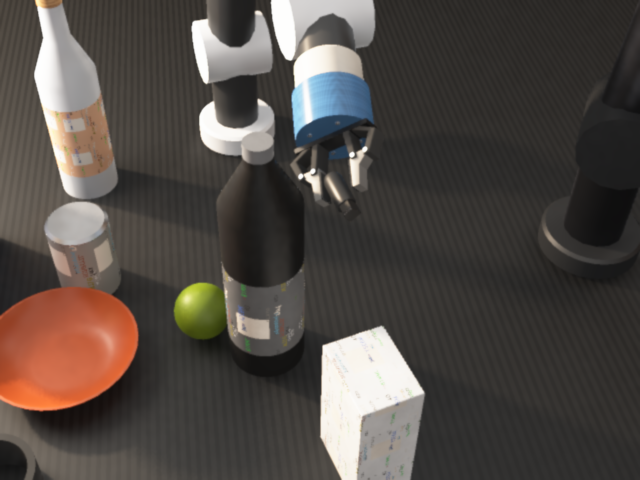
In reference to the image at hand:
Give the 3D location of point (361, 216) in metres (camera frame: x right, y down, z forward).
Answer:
(0.057, -0.032, 1.188)

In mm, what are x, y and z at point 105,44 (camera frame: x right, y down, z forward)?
(-370, -337, 1485)

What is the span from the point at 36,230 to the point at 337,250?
1.334ft

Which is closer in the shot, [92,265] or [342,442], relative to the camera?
[342,442]

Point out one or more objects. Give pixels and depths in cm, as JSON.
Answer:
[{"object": "bowl", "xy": [64, 347], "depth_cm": 101.7}, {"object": "bottle", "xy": [262, 261], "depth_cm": 85.8}]

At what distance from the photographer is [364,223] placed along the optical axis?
117.9 cm

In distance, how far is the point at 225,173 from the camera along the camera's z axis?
124.9 centimetres

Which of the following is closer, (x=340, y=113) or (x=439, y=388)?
(x=340, y=113)

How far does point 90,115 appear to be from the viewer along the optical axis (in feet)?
3.671

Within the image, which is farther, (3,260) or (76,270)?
(3,260)

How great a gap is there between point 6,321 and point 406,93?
2.356ft

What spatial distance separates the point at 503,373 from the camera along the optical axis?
100.3cm

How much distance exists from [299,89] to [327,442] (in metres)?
0.373

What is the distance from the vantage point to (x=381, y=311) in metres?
1.068

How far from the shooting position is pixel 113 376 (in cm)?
97.2

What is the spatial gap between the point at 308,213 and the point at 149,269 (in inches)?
9.11

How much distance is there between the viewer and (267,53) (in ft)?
3.882

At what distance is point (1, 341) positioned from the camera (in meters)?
1.001
